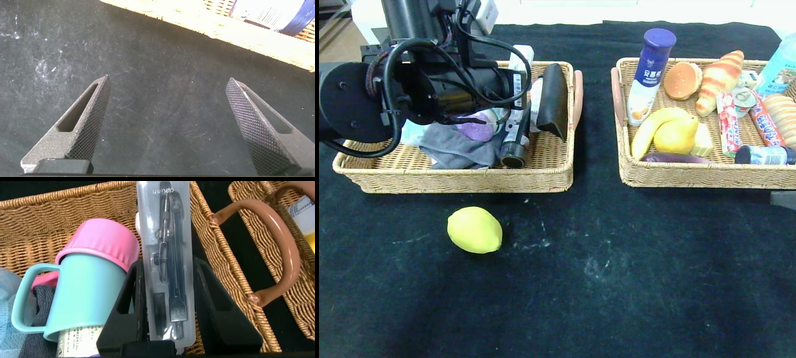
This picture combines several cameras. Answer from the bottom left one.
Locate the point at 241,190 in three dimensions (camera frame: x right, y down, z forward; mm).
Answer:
(153, -139, 278)

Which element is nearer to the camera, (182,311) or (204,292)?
(204,292)

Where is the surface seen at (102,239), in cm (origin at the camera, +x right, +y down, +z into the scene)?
(-5.2, -3.0, 15.8)

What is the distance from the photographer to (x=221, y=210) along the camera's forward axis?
0.188 metres

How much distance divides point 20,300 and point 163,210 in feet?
0.459

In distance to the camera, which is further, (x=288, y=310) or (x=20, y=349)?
(x=288, y=310)

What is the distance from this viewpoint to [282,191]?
19.6cm

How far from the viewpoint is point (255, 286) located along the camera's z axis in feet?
0.817

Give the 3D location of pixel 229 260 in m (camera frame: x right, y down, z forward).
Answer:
(0.089, -0.009, 0.187)

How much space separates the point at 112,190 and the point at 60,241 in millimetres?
111

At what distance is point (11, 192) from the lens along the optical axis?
0.268 m

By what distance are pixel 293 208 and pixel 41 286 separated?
32.3cm

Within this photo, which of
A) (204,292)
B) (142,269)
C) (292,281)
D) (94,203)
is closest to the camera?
(204,292)

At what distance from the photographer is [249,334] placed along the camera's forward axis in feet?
0.216

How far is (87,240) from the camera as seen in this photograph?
155mm

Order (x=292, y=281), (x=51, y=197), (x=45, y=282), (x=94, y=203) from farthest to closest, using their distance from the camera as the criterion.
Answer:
(x=94, y=203) > (x=51, y=197) > (x=45, y=282) > (x=292, y=281)

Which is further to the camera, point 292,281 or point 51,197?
point 51,197

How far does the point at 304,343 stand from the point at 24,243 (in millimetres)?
432

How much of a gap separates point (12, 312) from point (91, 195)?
0.162m

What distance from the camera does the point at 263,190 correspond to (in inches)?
9.24

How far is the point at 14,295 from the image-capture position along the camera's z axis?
14.2 centimetres

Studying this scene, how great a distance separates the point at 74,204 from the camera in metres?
0.217

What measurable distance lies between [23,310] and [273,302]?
0.313 meters
